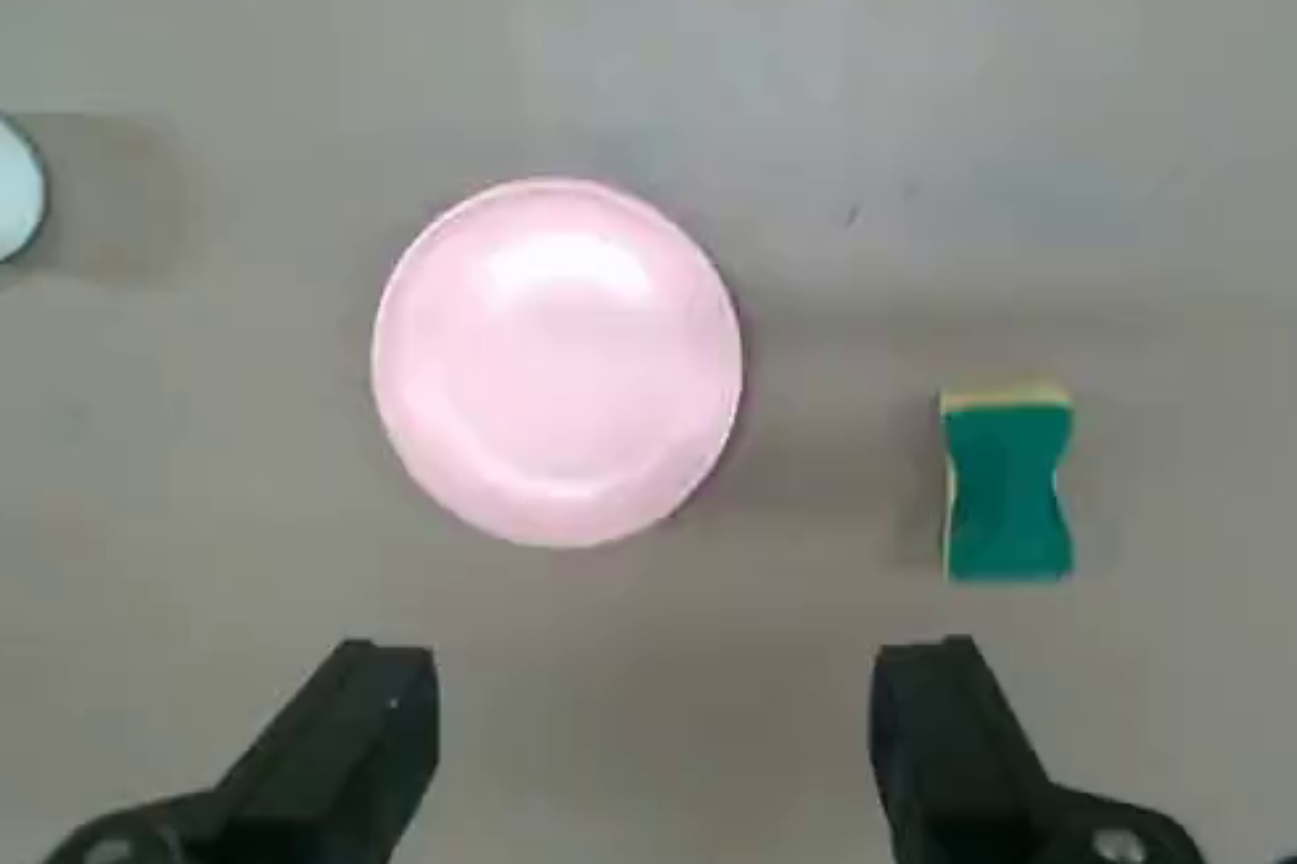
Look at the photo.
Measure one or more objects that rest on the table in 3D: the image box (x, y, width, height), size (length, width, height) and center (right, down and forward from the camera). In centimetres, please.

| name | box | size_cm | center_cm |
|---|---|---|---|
| pink plate | [372, 180, 370, 367] | [19.5, 19.4, 1.9] | [-4.9, -3.7, 56.4] |

